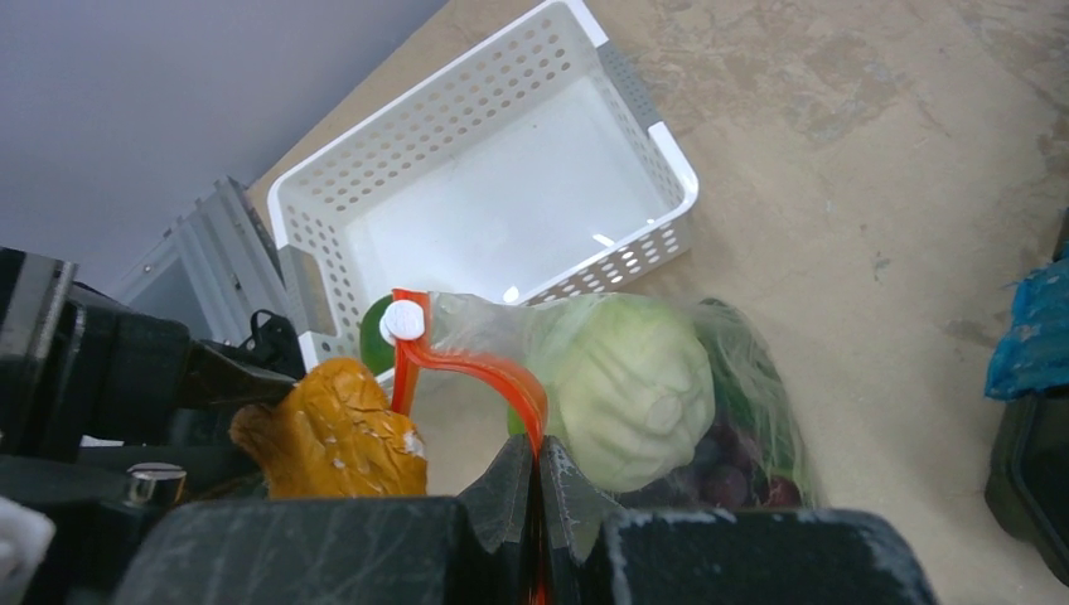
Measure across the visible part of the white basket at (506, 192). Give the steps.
Physical span ≈ 30.4 cm
Edges: (290, 316), (651, 105)
Span in pixels = √((651 - 290)² + (316 - 105)²) = 418 px
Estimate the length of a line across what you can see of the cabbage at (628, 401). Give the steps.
Physical span ≈ 8.4 cm
Edges: (597, 296), (652, 479)
Span in pixels = √((652 - 597)² + (479 - 296)²) = 191 px
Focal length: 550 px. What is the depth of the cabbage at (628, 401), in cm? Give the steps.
Depth = focal length × physical span / span in pixels = 550 × 8.4 / 191 = 24.2 cm
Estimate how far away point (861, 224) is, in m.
0.37
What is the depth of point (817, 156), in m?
0.40
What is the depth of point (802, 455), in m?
0.34
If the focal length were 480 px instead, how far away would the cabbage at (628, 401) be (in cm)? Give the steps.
Depth = focal length × physical span / span in pixels = 480 × 8.4 / 191 = 21.1 cm
